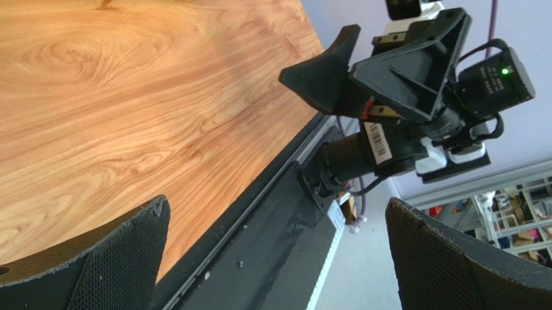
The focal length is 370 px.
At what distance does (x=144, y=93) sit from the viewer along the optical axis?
0.309 meters

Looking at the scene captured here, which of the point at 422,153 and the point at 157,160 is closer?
the point at 157,160

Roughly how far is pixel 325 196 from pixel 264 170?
0.403 ft

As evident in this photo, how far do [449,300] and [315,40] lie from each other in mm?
702

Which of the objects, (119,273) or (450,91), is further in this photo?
(450,91)

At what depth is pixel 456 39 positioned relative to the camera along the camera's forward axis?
0.303 meters

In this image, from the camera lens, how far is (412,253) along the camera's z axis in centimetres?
11.7

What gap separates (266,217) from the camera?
0.392 meters

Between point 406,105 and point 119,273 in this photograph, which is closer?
point 119,273

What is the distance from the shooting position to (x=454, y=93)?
37.5 centimetres

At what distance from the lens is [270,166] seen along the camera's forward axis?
1.430 feet

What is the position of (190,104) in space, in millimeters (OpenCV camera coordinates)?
(-81, -48, 353)

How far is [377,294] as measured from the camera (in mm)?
568

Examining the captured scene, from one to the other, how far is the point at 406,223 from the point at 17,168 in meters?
0.209

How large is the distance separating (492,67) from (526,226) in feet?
10.899

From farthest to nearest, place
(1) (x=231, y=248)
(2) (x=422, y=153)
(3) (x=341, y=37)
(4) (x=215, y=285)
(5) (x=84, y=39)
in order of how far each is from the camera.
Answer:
1. (2) (x=422, y=153)
2. (3) (x=341, y=37)
3. (1) (x=231, y=248)
4. (4) (x=215, y=285)
5. (5) (x=84, y=39)

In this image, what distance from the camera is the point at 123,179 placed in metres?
0.265

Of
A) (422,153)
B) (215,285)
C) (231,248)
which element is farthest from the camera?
(422,153)

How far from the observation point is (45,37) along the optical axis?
250 millimetres

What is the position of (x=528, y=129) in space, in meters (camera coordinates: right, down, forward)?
(0.493, -0.050, 0.712)

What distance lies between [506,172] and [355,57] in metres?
0.392

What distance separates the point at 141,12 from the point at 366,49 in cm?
52.1

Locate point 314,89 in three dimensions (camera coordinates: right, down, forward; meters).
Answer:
(0.039, -0.066, 0.374)
